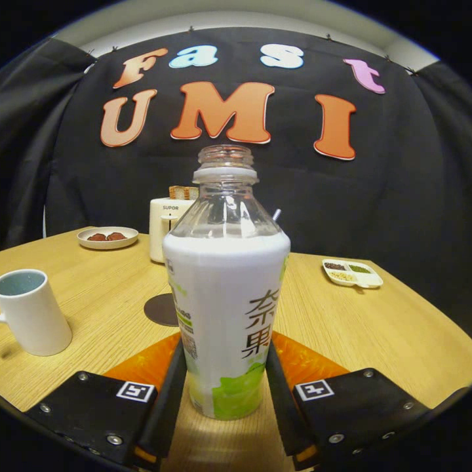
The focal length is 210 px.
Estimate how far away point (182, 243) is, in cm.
8.0
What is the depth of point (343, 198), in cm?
57.1
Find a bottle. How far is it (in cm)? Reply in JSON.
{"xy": [226, 288], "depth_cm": 8.0}
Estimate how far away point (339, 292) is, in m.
0.349
